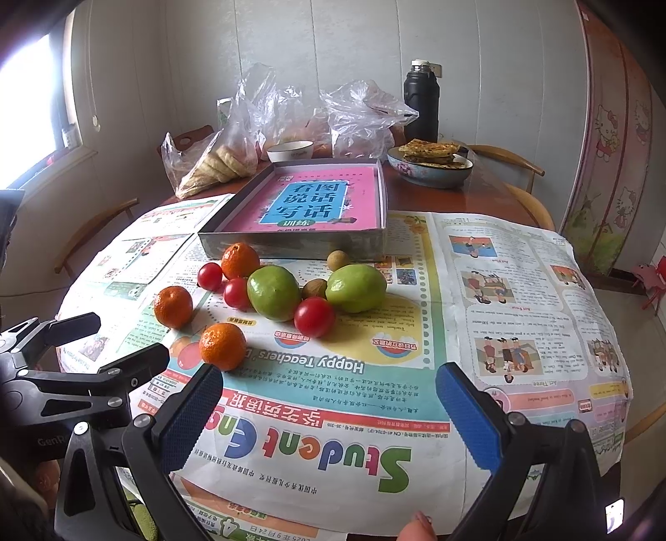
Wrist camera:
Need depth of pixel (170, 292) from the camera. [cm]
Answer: 21.1cm
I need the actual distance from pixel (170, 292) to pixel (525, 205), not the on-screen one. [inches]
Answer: 26.5in
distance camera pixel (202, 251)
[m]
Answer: 0.323m
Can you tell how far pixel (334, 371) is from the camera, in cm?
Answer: 18.1cm
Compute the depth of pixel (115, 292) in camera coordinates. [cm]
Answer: 27.3cm
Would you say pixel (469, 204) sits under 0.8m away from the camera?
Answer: Yes
